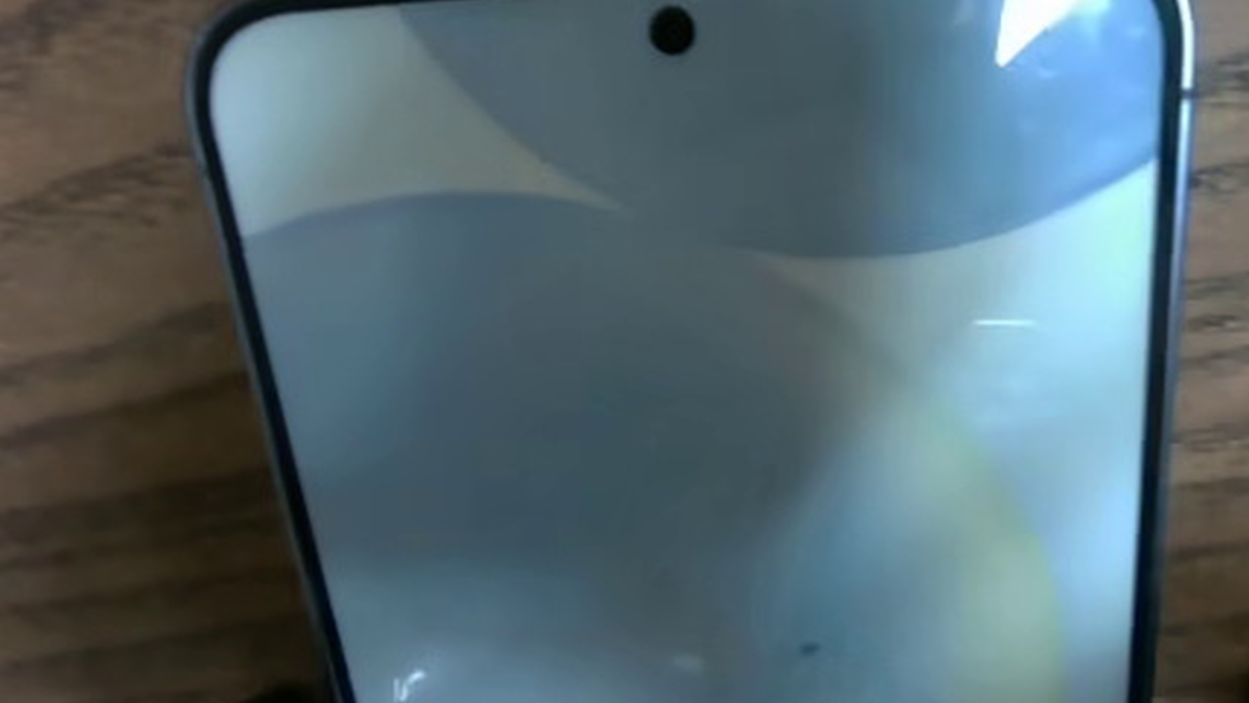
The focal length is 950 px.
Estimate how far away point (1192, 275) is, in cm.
8.3
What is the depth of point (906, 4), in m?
0.068
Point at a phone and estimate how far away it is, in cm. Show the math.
Pixel: (698, 226)
Endpoints: (267, 424), (1168, 424)
Apparent size = 1168 - 267 = 901 px
Physical size ≈ 7.6 cm
Distance = focal length × physical size / apparent size = 950 × 7.6 / 901 = 8.0 cm
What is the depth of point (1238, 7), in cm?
7.6
